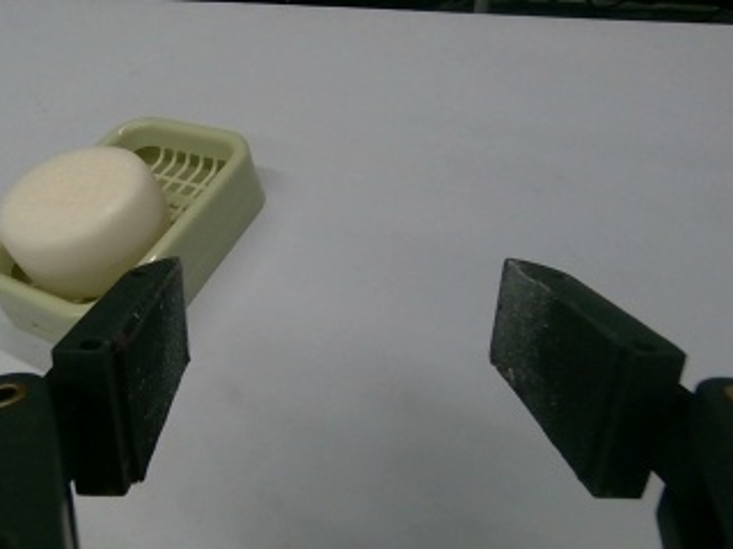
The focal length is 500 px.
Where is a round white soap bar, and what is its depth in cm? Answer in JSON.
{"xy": [85, 209], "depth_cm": 19.1}
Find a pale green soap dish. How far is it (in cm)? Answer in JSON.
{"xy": [198, 156], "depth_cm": 25.8}
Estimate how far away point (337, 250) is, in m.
0.229
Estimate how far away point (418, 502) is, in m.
0.157
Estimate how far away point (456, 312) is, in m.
0.200
